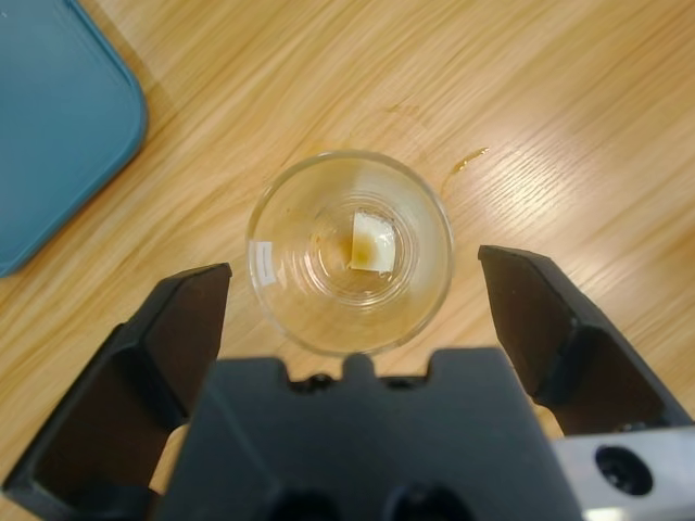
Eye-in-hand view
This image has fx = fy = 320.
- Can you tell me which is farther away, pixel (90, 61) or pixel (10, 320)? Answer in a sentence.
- Checking pixel (90, 61) against pixel (10, 320), the farther from the camera turns out to be pixel (10, 320).
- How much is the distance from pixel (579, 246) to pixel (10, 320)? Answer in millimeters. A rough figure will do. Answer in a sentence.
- A straight line from pixel (579, 246) to pixel (10, 320) would be 363 millimetres long.
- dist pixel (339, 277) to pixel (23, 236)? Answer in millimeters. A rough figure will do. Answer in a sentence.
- The real-world distance between pixel (339, 277) and pixel (23, 236) is approximately 203 millimetres.
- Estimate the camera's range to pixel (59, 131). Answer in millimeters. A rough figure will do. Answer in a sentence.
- Along the camera's viewing axis, pixel (59, 131) is 188 millimetres out.
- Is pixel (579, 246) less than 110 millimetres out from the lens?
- no
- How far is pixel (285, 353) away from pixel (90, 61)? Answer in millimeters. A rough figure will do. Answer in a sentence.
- From pixel (285, 353) to pixel (90, 61) it is 205 millimetres.
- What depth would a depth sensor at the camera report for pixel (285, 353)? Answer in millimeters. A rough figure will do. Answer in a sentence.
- From the viewpoint of this photo, pixel (285, 353) is 202 millimetres away.
